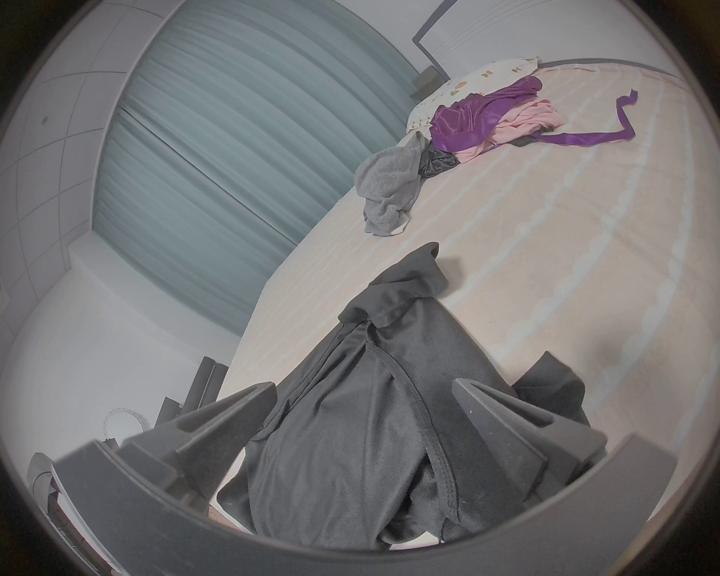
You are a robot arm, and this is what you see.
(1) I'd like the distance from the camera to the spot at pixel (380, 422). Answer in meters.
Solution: 0.170 meters.
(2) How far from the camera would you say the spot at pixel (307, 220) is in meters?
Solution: 1.555 meters.
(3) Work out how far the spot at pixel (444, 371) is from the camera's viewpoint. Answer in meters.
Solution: 0.159 meters.
